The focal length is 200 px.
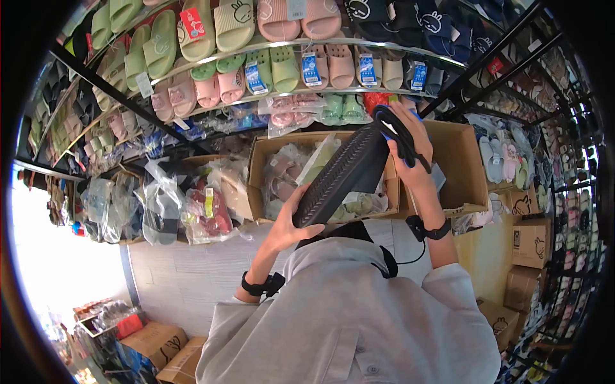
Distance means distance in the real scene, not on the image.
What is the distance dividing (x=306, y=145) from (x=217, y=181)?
0.505 meters

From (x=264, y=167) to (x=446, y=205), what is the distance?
1293 millimetres

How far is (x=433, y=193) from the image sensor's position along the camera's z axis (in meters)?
0.320

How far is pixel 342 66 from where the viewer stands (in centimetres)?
61.3

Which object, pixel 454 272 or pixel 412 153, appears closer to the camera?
pixel 412 153

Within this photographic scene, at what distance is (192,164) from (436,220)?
1.233 meters

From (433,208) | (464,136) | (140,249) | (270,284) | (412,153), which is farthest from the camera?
(140,249)

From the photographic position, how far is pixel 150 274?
4.889 ft

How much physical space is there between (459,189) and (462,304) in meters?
1.092

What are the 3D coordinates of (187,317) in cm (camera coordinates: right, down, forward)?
(-124.0, 121.2, 139.7)

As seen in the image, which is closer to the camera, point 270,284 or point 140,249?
point 270,284

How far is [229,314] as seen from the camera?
12.13 inches

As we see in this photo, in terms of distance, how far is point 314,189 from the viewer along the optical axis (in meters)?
0.389

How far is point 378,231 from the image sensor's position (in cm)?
166.9

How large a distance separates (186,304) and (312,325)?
6.311ft

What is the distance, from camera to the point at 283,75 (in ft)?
2.013

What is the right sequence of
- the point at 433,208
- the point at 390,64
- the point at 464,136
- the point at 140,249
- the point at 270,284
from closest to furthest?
the point at 433,208
the point at 270,284
the point at 390,64
the point at 464,136
the point at 140,249

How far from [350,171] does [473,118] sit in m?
1.143

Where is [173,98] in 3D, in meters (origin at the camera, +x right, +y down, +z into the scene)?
(-0.534, -0.383, 0.549)

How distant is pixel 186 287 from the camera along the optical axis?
1.492 meters

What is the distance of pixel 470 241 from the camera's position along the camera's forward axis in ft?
4.640

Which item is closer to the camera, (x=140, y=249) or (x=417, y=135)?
(x=417, y=135)

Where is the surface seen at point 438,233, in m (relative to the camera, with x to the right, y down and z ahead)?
(0.269, 0.078, 0.347)
